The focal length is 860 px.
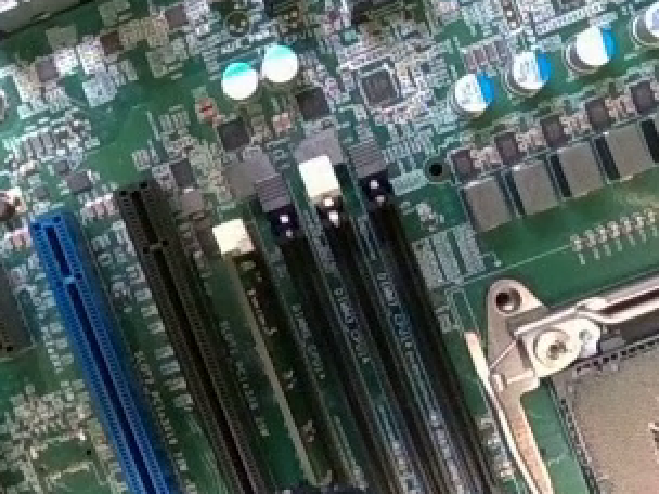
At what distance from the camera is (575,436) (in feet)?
0.63

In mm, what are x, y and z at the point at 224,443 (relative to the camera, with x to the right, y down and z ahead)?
(-23, 42, 182)

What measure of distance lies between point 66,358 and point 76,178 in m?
0.04

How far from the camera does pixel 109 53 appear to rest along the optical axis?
18.9 centimetres

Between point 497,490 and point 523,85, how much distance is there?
88 millimetres

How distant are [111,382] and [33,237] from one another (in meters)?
0.04

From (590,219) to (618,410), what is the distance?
0.138ft

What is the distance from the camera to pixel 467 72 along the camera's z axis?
0.19 m

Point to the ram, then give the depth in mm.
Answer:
[261, 369], 191 mm

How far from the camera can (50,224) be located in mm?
180

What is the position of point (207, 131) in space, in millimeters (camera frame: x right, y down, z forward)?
(-27, -26, 190)

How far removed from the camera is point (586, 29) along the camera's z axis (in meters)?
0.19

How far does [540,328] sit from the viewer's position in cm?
18.8

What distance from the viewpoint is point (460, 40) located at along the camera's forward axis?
190 millimetres

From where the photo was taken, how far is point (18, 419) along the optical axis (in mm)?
191
